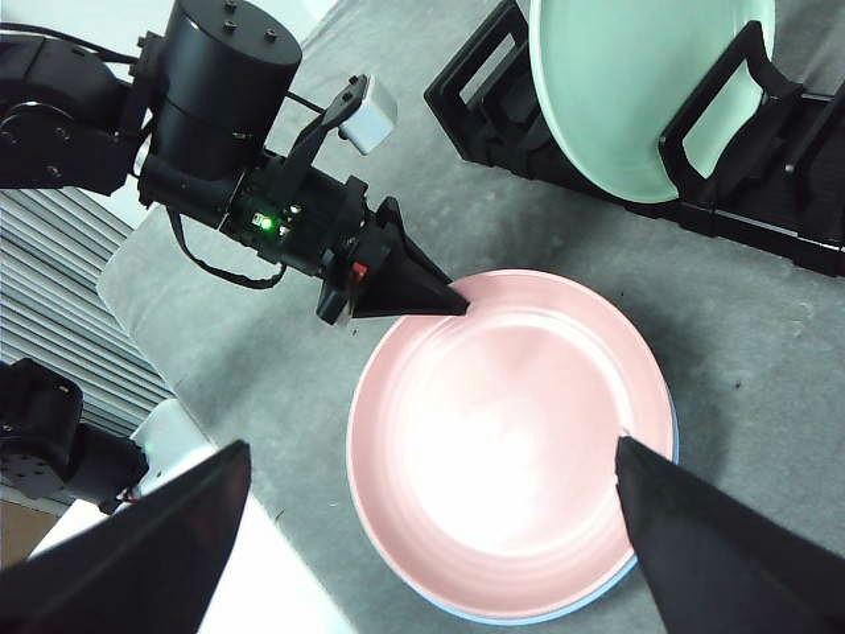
How far ahead of the fingertips, along the approach axis, is the rack @ x=741, y=211? Use a full sentence. The fingertips would draw level with the rack @ x=741, y=211 after a forward move of 26.1 cm.
Say whether the arm needs to shift left or right to align with the rack @ x=741, y=211. Use a full sentence. Horizontally, the rack @ x=741, y=211 is offset from the gripper to the right.
